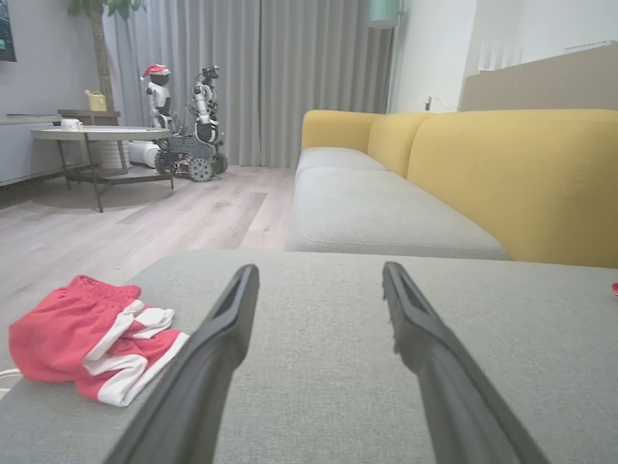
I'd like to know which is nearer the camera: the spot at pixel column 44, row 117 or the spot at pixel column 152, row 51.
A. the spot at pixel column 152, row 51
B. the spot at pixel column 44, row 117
B.

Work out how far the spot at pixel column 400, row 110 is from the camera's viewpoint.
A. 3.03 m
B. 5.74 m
A.

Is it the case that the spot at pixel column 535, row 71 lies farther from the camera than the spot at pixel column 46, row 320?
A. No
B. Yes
B.

